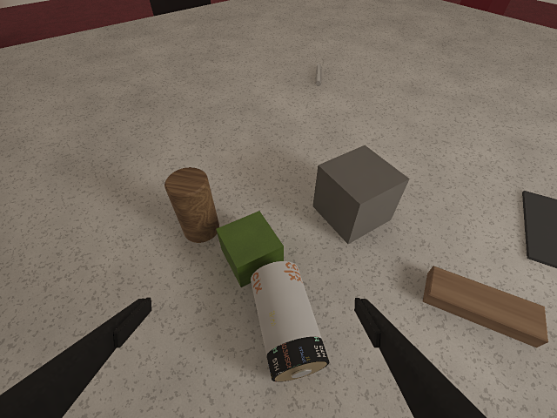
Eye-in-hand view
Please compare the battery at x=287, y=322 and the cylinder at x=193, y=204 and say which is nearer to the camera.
battery
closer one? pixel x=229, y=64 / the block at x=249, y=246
block at x=249, y=246
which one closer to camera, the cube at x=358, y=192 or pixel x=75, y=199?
cube at x=358, y=192
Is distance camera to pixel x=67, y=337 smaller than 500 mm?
yes
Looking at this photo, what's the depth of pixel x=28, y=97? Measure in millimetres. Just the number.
389
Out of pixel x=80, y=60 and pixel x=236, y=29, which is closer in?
pixel x=80, y=60
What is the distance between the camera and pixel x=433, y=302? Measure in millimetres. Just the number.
198
